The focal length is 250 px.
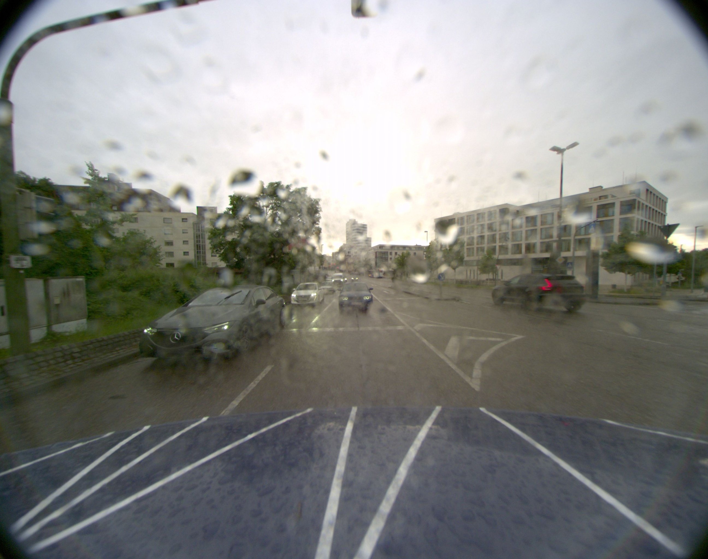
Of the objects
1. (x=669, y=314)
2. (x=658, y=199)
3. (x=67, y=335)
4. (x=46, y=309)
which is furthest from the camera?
(x=658, y=199)

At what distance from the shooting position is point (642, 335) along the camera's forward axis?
675 centimetres

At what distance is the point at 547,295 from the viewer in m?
9.73

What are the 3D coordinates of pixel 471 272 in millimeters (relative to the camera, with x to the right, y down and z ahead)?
(35315, -3097, 75960)

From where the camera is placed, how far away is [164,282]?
11121 mm

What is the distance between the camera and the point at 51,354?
484cm

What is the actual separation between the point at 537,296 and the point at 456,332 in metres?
5.42

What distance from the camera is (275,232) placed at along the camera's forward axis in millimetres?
21626

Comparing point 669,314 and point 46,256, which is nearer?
point 46,256

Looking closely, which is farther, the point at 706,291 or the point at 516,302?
the point at 706,291

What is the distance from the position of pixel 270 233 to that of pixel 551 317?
671 inches

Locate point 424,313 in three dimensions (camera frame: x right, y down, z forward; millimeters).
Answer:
(3242, 1443, 11624)

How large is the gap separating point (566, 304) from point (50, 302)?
15.0 m

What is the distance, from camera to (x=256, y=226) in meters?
18.6

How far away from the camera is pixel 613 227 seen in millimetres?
49503

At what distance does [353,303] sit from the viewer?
12.6 meters

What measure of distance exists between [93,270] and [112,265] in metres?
5.49

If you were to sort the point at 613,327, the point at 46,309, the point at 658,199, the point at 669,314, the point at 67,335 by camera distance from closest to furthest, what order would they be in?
the point at 46,309, the point at 67,335, the point at 613,327, the point at 669,314, the point at 658,199

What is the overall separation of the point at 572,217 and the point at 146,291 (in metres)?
73.5

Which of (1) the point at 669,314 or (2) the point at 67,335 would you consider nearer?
(2) the point at 67,335

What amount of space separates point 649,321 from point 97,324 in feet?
57.6

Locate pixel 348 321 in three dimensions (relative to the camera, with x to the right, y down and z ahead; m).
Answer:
(-0.27, 1.55, 9.90)

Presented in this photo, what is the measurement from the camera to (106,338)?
5.98 meters
